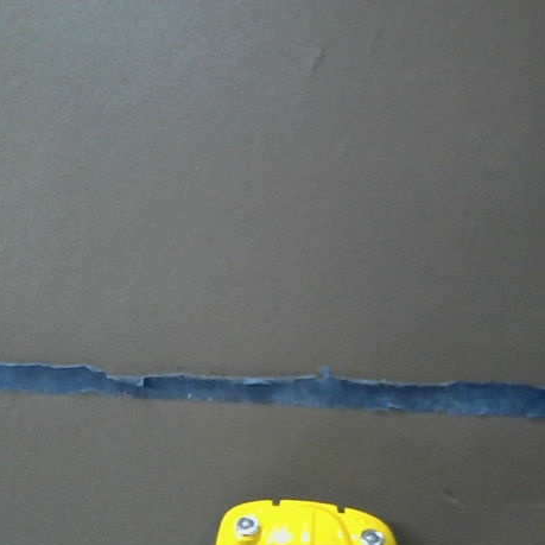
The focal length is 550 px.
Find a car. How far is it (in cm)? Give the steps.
Location: (264, 534)
Edges: (217, 534), (392, 534)
Apparent size = 392 − 217 = 175 px
Physical size ≈ 4.4 cm
Distance from the camera = focal length × physical size ÷ apparent size = 550 × 4.4 ÷ 175 = 13.8 cm
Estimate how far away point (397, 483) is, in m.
0.16
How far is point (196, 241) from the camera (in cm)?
17.2
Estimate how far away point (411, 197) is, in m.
0.17
